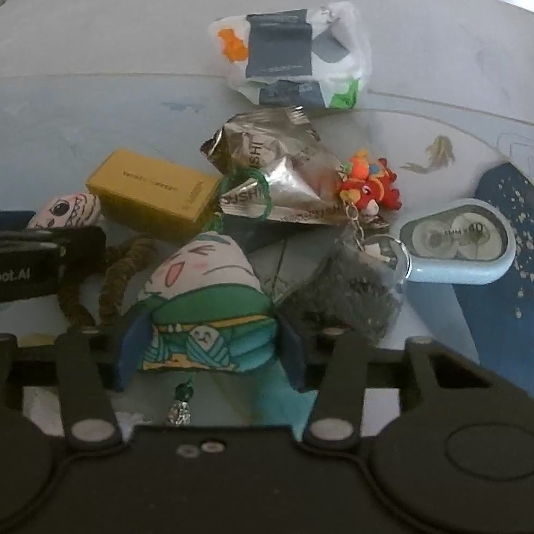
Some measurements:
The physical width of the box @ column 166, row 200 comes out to 40 mm.
